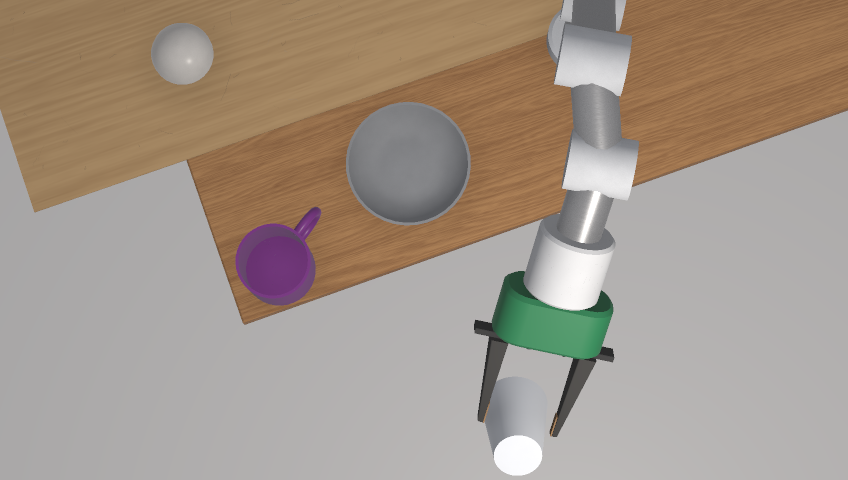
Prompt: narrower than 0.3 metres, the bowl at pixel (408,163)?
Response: Yep

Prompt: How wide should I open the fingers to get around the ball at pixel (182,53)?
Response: 0.06 metres

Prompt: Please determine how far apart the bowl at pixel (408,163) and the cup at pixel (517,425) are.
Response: 0.38 metres

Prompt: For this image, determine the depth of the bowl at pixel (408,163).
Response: 2.04 metres

